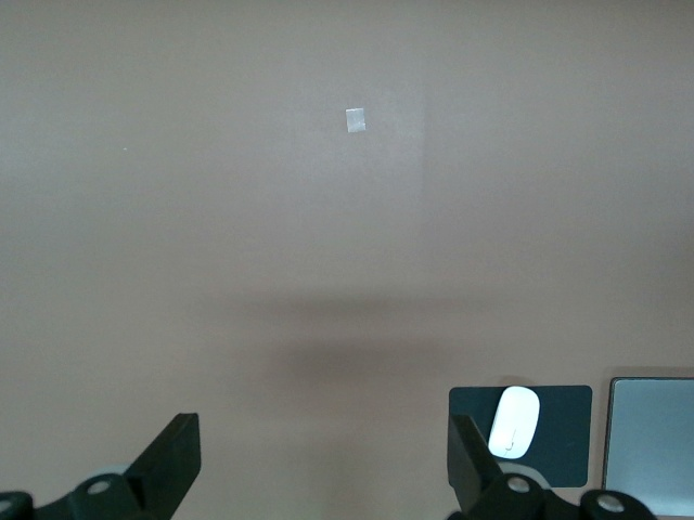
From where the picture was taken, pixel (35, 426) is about 65 cm away.
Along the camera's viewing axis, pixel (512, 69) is 55 cm out.
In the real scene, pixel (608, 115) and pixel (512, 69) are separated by 14 cm, point to point.
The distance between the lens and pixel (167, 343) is 62 cm.
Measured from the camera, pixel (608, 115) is 55 cm away.
